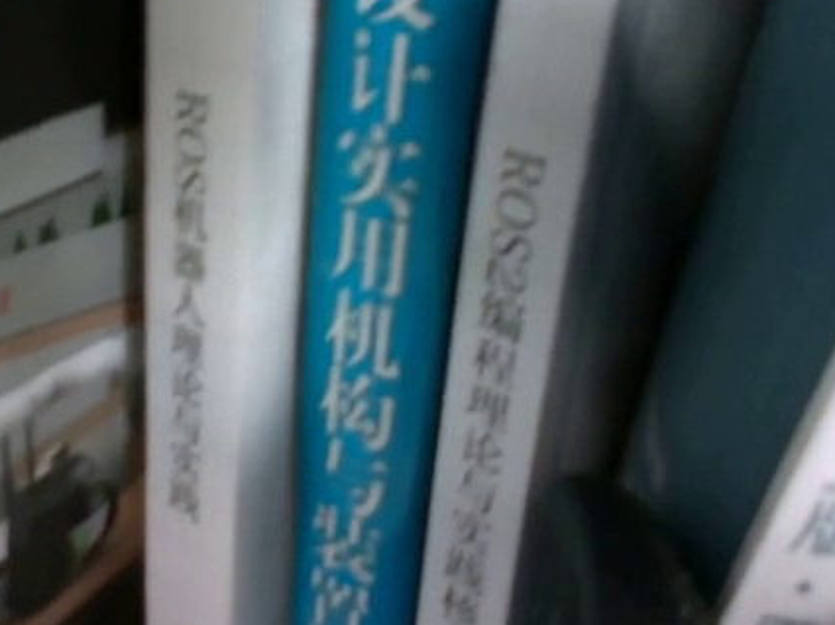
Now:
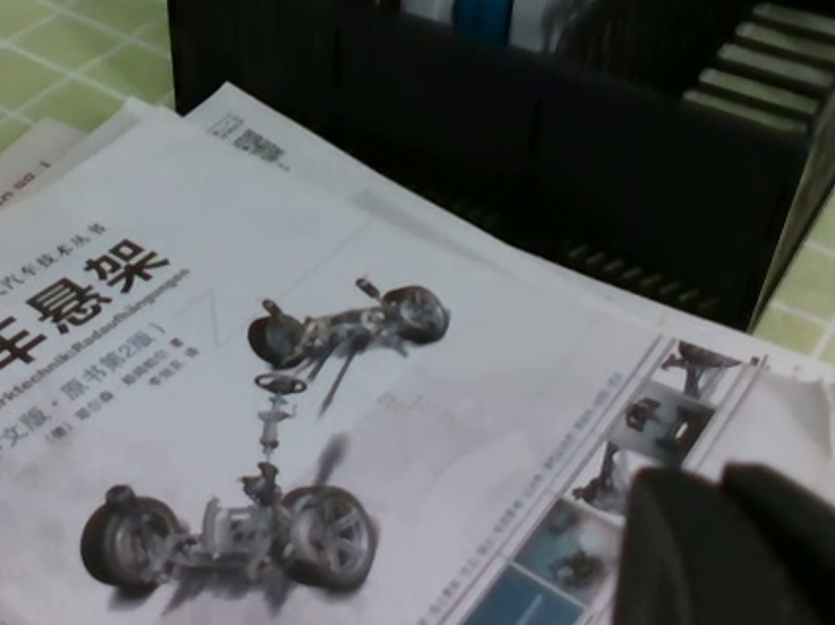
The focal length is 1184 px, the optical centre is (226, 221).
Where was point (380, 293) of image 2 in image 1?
out of view
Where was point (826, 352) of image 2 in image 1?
out of view
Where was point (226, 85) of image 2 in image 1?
out of view
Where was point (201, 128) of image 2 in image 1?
out of view
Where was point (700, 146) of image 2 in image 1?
out of view
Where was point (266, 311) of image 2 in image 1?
out of view
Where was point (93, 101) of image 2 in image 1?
out of view
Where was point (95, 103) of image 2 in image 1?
out of view
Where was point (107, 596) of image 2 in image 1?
out of view
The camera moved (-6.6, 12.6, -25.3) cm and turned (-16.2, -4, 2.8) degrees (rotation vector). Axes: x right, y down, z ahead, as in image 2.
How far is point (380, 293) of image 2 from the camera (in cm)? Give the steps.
In image 1: out of view, so can't triangulate
Depth ~ 36.7 cm
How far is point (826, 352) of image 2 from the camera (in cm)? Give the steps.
In image 1: out of view, so can't triangulate
Depth ~ 40.7 cm
